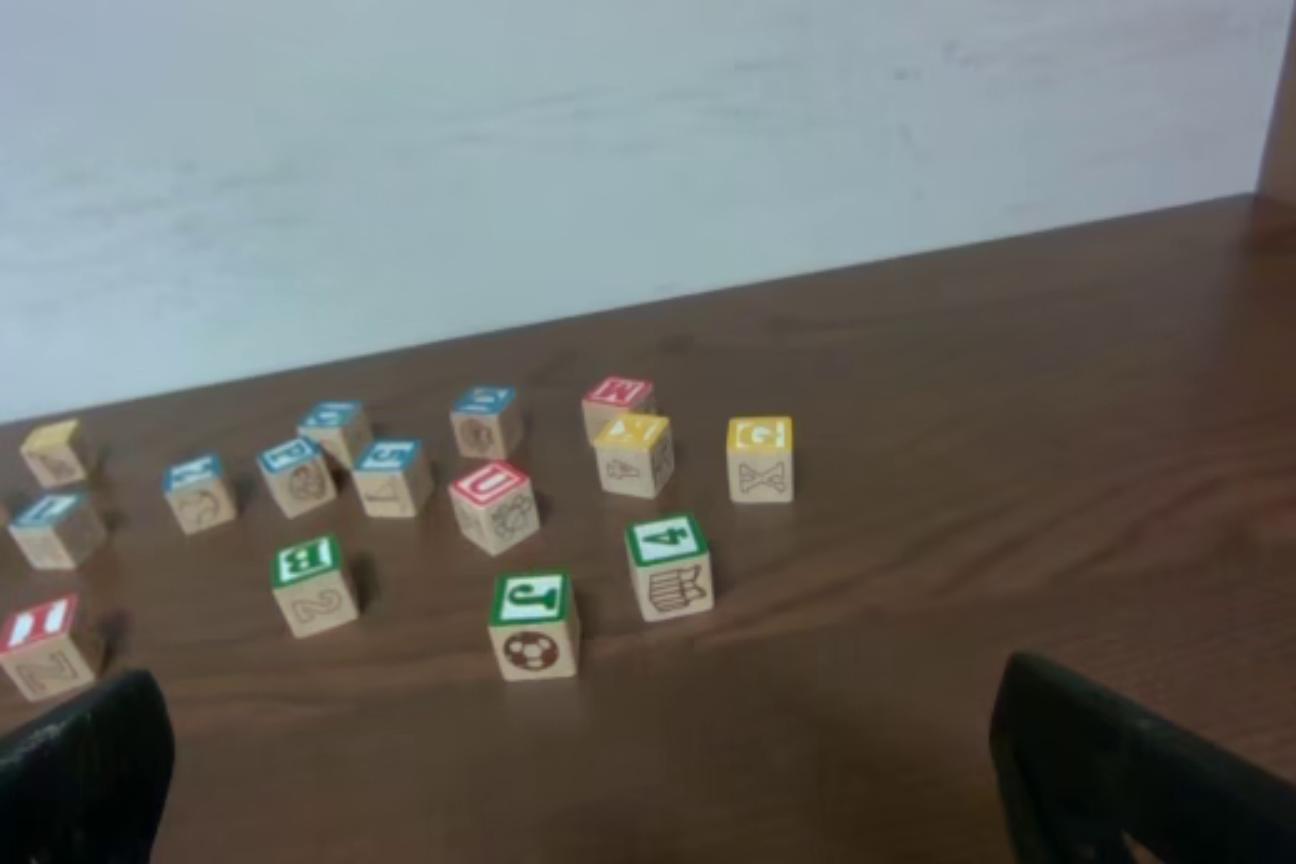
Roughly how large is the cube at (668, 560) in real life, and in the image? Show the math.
Physical size ≈ 4.0 cm
Opposite edges: (661, 520), (680, 616)
Size in the image = sqrt((680 - 661)^2 + (616 - 520)^2) = 98 px
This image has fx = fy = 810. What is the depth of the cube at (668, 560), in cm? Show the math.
Distance from the camera = focal length * physical size / size in the image = 810 * 4.0 / 98 = 33.1 cm
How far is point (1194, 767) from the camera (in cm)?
6.4
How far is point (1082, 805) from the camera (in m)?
0.080
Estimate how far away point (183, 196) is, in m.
0.557
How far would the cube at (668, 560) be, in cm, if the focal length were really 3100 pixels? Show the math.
Distance from the camera = focal length * physical size / size in the image = 3100 * 4.0 / 98 = 126.5 cm
